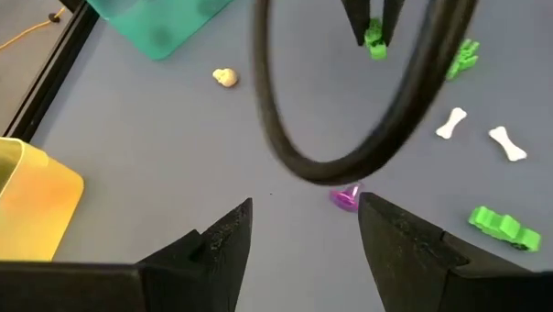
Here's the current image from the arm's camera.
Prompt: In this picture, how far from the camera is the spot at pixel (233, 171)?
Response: 0.246 m.

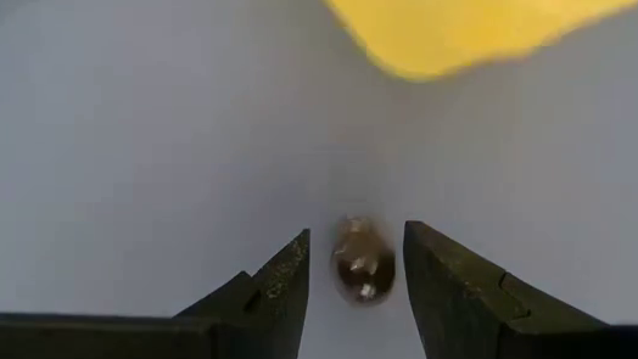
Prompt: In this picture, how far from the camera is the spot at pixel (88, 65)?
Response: 0.111 m.

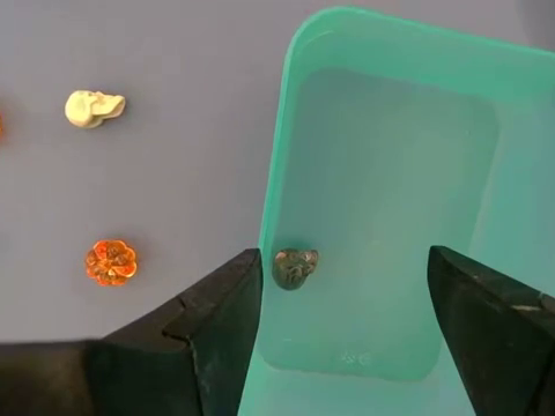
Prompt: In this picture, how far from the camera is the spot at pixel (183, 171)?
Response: 0.190 m.

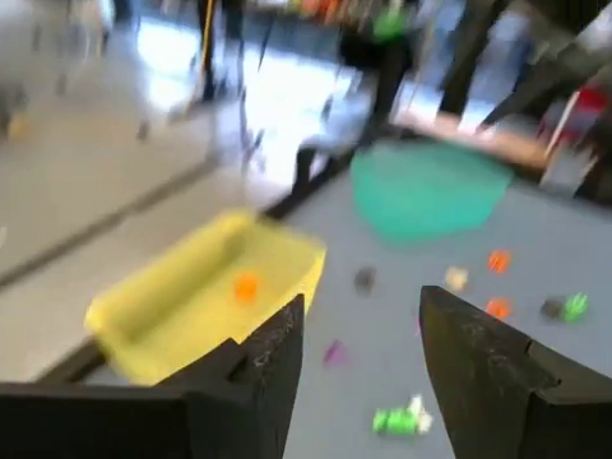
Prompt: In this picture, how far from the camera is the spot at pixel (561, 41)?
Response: 0.301 m.

